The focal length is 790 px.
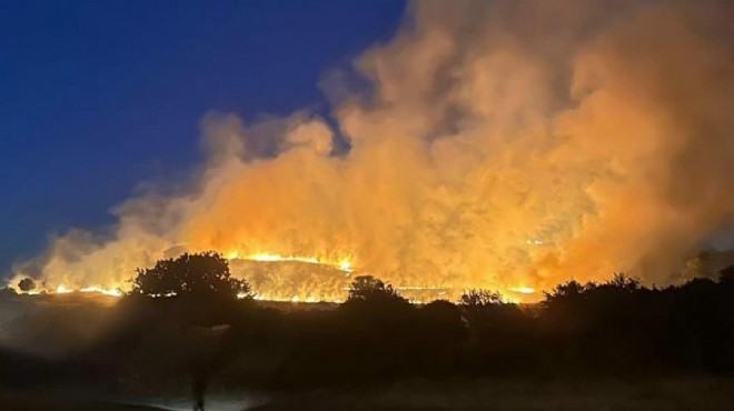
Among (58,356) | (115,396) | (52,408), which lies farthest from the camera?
(58,356)

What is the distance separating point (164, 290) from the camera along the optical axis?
166 ft

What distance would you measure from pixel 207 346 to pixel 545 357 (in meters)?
15.8

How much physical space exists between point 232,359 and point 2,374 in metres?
10.0

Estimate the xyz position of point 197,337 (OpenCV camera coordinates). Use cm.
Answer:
(-855, 665, 4006)

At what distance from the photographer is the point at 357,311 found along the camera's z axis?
40094 mm

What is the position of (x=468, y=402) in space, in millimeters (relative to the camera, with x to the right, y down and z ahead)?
(3569, 6923, 27859)

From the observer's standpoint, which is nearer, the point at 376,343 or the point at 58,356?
the point at 376,343

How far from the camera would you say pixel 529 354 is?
33.9 metres

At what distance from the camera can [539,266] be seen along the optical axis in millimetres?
74750

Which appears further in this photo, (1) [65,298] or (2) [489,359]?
(1) [65,298]

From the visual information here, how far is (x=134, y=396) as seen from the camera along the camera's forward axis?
107ft

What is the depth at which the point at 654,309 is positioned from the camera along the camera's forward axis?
36688mm

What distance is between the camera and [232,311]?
1791 inches

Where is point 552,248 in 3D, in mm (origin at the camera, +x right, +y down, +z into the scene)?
(17845, 4126, 76562)

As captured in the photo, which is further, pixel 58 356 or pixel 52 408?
pixel 58 356

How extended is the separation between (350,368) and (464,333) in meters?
6.84

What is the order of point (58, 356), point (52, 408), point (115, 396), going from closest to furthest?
point (52, 408)
point (115, 396)
point (58, 356)

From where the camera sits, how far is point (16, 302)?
7138cm

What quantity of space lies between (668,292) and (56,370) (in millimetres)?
30045

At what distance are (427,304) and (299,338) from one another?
772cm

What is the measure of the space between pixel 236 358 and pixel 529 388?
46.4 feet

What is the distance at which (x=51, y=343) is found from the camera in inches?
1833
